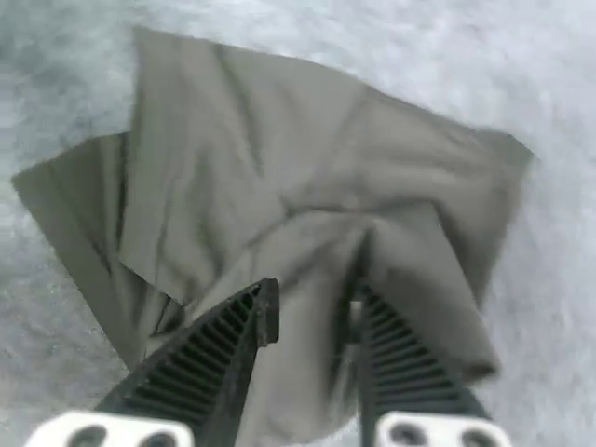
**Could you check if the spot at pixel (19, 125) is closer to the camera than 44 cm? Yes or no?**
yes

**How much distance separates the camera from the spot at pixel (55, 341)?**
~21.1 cm

**the spot at pixel (556, 269) or the spot at pixel (448, 37) nearer to camera**
the spot at pixel (448, 37)

**Estimate the distance between the camera and the spot at pixel (165, 199).**
~20.2 cm

**Depth reading at the spot at pixel (279, 79)?**
~19.1 cm

**I'd like to know the distance between the spot at pixel (556, 269) and the spot at pixel (448, 37).**
~13.1 cm

**So is the spot at pixel (425, 181) further from the camera than 30 cm, would you say? Yes or no?**
no

